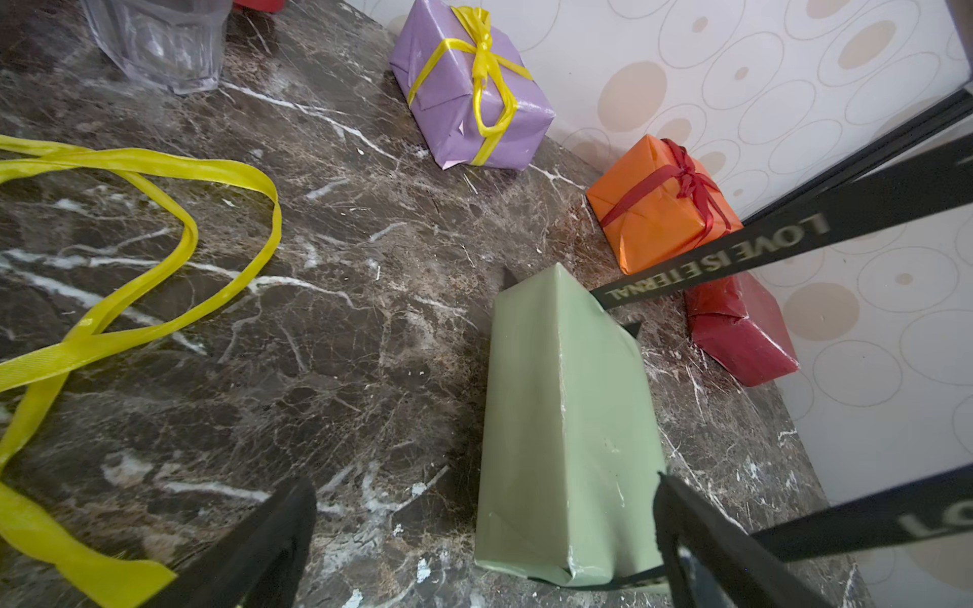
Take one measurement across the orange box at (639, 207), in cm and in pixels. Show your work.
Actual size ≈ 16.3 cm
Edge pixels: (602, 225), (708, 175)
Apparent size = √((708 - 602)² + (225 - 175)²) = 117 px
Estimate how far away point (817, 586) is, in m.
0.400
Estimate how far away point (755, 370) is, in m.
0.499
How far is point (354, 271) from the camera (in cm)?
25.3
